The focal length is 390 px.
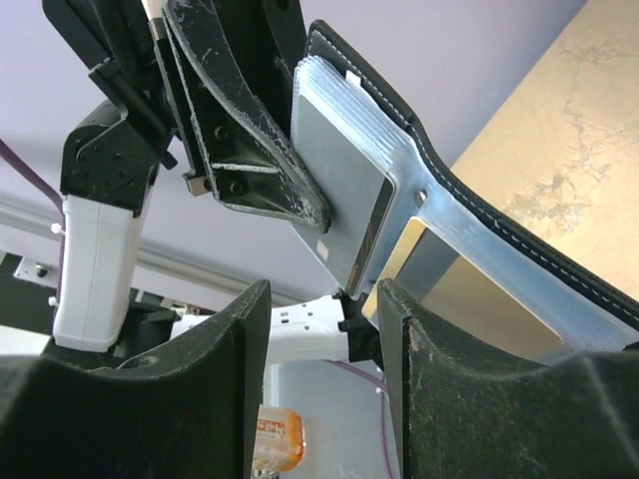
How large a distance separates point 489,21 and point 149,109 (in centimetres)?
48.8

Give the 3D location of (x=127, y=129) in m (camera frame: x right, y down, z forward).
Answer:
(-0.133, -0.077, 0.260)

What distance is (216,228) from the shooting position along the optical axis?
0.72 meters

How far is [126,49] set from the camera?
23.4 centimetres

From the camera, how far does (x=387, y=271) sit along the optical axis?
0.520ft

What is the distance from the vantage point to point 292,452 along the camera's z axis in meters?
0.69

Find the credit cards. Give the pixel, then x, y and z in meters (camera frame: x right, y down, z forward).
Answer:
[339,149], at (0.005, -0.035, 0.142)

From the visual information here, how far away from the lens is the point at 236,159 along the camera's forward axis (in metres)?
0.20

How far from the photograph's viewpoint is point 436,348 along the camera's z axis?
0.08 m

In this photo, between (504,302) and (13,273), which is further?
(13,273)

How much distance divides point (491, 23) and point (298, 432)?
2.406 ft

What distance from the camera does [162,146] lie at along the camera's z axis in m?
0.28

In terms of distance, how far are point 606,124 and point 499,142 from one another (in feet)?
0.49

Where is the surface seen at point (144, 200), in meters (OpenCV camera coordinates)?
(-0.141, -0.035, 0.302)

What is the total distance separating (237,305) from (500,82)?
2.023 feet

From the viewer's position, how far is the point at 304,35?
0.20 meters

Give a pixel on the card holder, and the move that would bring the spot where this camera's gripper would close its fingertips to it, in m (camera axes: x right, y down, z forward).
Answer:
(469, 214), offset (0.043, -0.025, -0.036)

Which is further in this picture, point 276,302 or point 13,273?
point 13,273

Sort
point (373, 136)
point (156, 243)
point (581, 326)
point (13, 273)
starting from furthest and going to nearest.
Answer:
1. point (13, 273)
2. point (156, 243)
3. point (373, 136)
4. point (581, 326)
